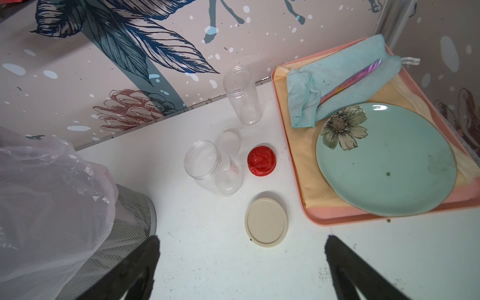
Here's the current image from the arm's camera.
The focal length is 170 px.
- Is the beige lid nearer to the camera than the liner, or the other way round? Answer in a sentence.
- Of the liner and the beige lid, the camera is closer to the liner.
- The beige lid: how wide? Answer in a sentence.
- The real-world width of the beige lid is close to 3.2 in.
- Between the liner at (x=52, y=182) and the beige lid at (x=266, y=222), what's the distance? Answer in a sentence.
- Measured point to point, the liner and the beige lid are 12.4 in apart.
